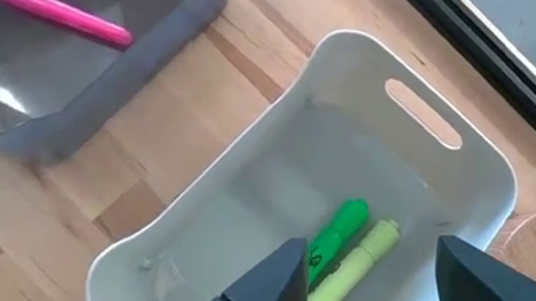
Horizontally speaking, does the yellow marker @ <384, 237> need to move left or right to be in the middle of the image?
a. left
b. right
a. left
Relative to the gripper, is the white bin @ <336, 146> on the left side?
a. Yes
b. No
a. Yes
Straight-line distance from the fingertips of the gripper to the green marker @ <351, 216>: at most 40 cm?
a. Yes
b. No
a. Yes
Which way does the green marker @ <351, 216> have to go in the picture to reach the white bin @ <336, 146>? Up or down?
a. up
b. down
a. up
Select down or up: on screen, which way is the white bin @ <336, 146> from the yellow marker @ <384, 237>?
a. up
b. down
a. up
